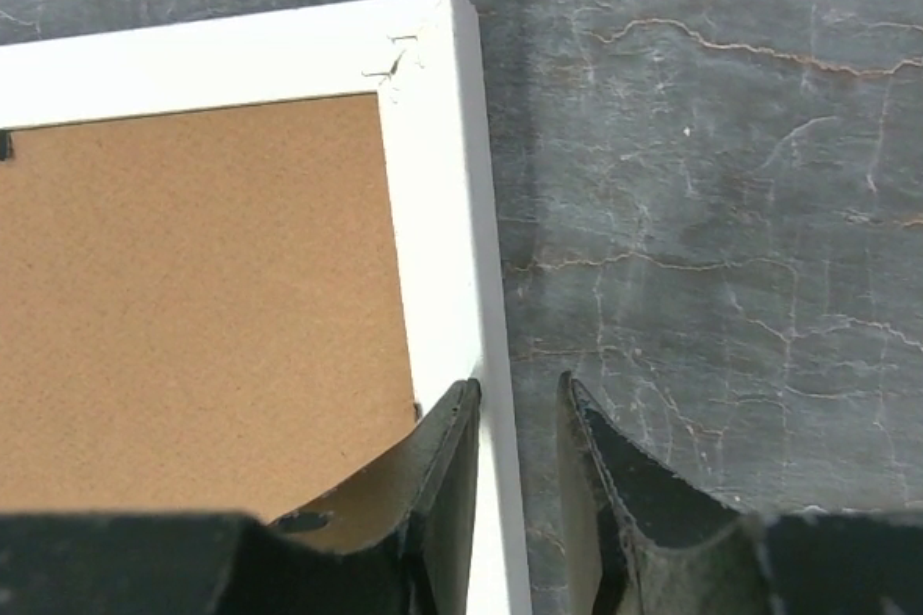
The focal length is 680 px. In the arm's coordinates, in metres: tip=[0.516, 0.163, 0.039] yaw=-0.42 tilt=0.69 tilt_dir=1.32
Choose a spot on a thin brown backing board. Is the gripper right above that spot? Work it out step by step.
Thin brown backing board: at (138, 341)
Spot straight below the gripper: (532, 359)
Gap right in the image: about -0.100 m
Gap up in the image: about 0.005 m
Image right, in the arm's axes = (cos(yaw), sin(yaw)) = (cos(-0.42), sin(-0.42)) = (0.913, -0.408)
Image up, in the arm's axes = (-sin(yaw), cos(yaw)) = (0.408, 0.913)
Move = gap right * image right + gap up * image up = -0.100 * (0.913, -0.408) + 0.005 * (0.408, 0.913) = (-0.089, 0.045) m
Goal = tip + move = (0.516, 0.163) + (-0.089, 0.045) = (0.427, 0.208) m
Length of the move = sqrt((-0.089)^2 + 0.045^2) = 0.100 m
Lined up (within 0.02 m)? 0.100 >= 0.02, so no
